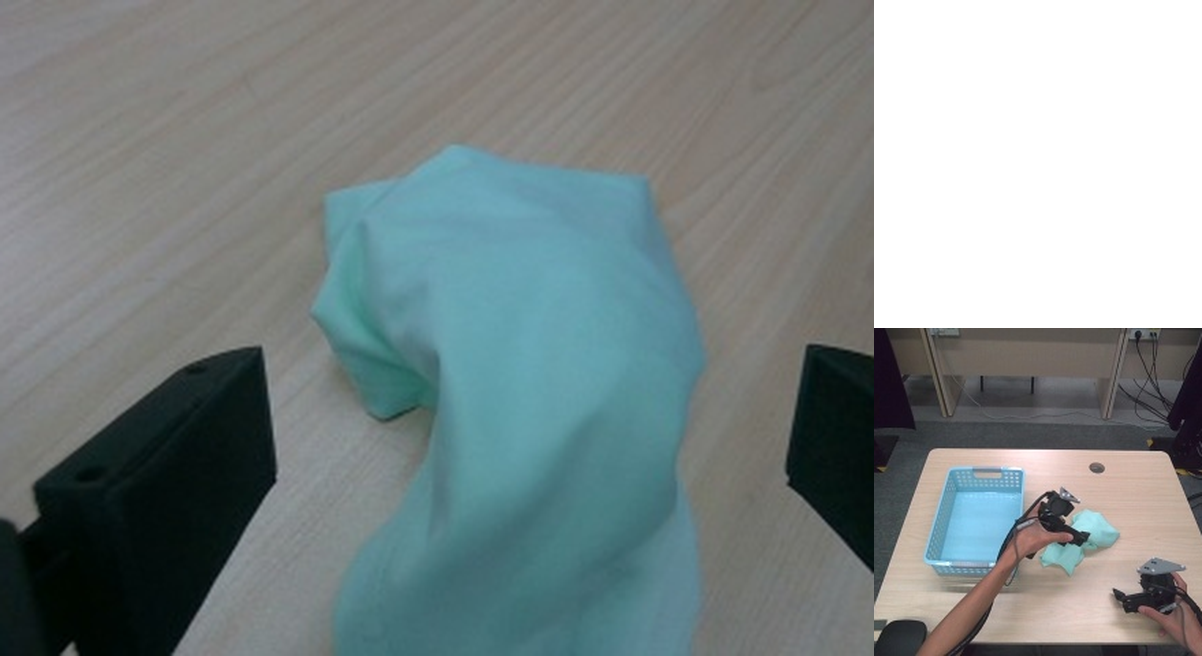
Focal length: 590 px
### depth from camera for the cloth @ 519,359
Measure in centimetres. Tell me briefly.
12.6 cm or so.

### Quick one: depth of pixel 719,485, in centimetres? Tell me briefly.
Approximately 17.8 cm.

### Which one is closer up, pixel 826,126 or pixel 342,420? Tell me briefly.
The closer one is pixel 342,420.

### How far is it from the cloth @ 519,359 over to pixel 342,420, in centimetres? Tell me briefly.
Just about 7.7 cm.

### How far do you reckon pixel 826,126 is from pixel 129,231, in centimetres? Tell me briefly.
About 28.7 cm.

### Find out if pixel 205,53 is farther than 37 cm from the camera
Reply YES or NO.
NO.

